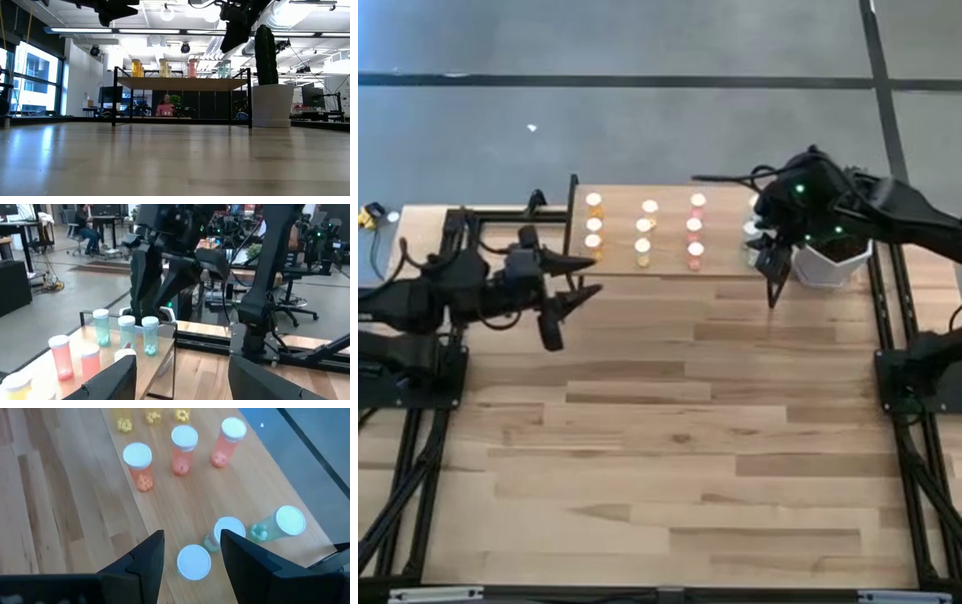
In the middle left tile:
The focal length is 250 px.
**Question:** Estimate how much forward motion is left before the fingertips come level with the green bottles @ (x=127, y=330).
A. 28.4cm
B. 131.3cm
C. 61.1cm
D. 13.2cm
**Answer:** A. 28.4cm

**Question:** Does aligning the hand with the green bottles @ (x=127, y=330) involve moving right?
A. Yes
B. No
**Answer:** B. No

